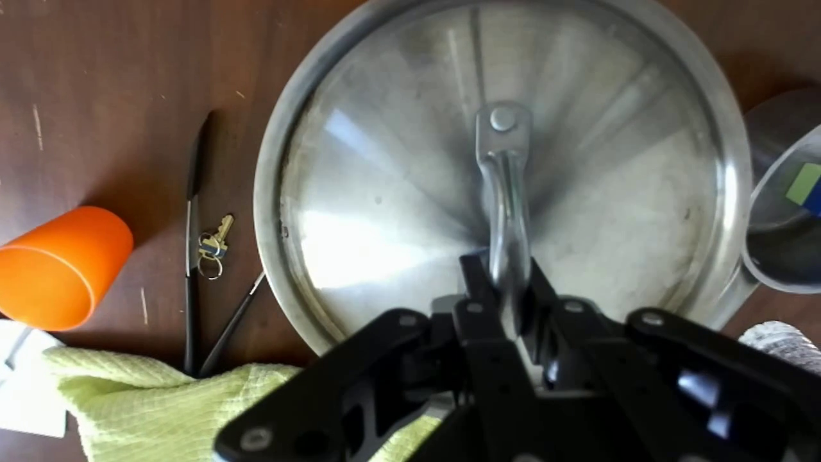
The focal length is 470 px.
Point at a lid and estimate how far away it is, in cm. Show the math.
Pixel: (372, 209)
Edge pixels: (256, 183), (746, 146)
Span in pixels = √((746 − 256)² + (183 − 146)²) = 491 px
Real span ≈ 18.3 cm
Depth = focal length × real span ÷ span in pixels = 470 × 18.3 ÷ 491 = 17.5 cm
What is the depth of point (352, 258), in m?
0.192
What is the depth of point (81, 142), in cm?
37.0
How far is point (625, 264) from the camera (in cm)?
18.7
